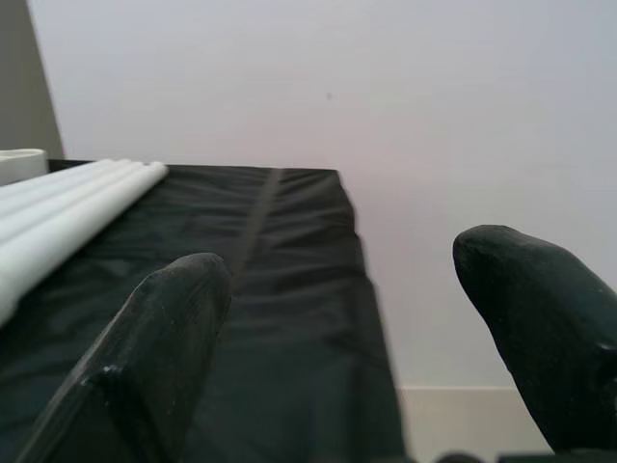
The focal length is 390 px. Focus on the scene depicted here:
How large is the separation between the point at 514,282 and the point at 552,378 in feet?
0.060

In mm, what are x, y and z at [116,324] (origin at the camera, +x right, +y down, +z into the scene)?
(-33, 17, 67)

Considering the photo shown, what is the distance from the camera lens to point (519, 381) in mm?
78

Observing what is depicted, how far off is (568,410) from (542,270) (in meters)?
0.024

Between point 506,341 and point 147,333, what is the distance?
7.0cm

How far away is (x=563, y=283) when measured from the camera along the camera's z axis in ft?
0.226

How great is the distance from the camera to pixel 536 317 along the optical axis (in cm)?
7.0

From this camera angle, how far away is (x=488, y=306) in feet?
0.287

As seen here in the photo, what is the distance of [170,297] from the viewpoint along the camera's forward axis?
73 millimetres

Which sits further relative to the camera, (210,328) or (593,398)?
(210,328)

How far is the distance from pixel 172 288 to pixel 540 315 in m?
0.068

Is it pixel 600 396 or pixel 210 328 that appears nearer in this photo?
pixel 600 396

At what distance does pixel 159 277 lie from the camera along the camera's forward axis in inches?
3.14

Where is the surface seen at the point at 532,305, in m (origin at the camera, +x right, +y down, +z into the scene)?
(0.041, 0.014, 0.071)

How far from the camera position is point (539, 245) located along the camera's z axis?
3.22 inches

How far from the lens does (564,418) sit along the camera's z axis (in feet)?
0.213

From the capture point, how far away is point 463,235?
0.335ft

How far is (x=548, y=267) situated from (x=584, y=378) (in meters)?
0.021

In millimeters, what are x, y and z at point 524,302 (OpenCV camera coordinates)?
(41, 14, 73)

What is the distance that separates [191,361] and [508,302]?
0.208 ft
